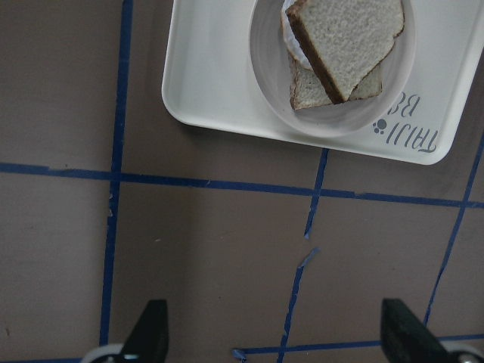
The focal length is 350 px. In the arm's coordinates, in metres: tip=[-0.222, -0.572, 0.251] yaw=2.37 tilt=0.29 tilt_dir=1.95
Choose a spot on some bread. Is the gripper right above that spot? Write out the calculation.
Bread: pixel (345, 37)
Spot straight below the gripper: (196, 184)
Gap right in the image ≈ 0.151 m
Gap up in the image ≈ 0.153 m
Image right, in the arm's axes = (cos(yaw), sin(yaw)) = (cos(2.37), sin(2.37)) = (-0.717, 0.697)
Image up, in the arm's axes = (-sin(yaw), cos(yaw)) = (-0.697, -0.717)
Move = gap right × image right + gap up × image up = 0.151 × (-0.717, 0.697) + 0.153 × (-0.697, -0.717) = (-0.215, -0.004) m
Target = tip + move = (-0.222, -0.572) + (-0.215, -0.004) = (-0.437, -0.576) m
Distance to move = √((-0.215)² + (-0.004)²) = 0.215 m
Lined up (within 0.02 m)? 0.215 ≥ 0.02, so no
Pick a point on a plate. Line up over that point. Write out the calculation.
Plate: pixel (335, 120)
Spot straight below the gripper: (196, 184)
Gap right in the image ≈ 0.166 m
Gap up in the image ≈ 0.067 m
Image right, in the arm's axes = (cos(yaw), sin(yaw)) = (cos(2.37), sin(2.37)) = (-0.717, 0.697)
Image up, in the arm's axes = (-sin(yaw), cos(yaw)) = (-0.697, -0.717)
Move = gap right × image right + gap up × image up = 0.166 × (-0.717, 0.697) + 0.067 × (-0.697, -0.717) = (-0.166, 0.068) m
Target = tip + move = (-0.222, -0.572) + (-0.166, 0.068) = (-0.388, -0.504) m
Distance to move = √((-0.166)² + 0.068²) = 0.179 m
Lined up to begin with (within 0.02 m)? 0.179 ≥ 0.02, so no
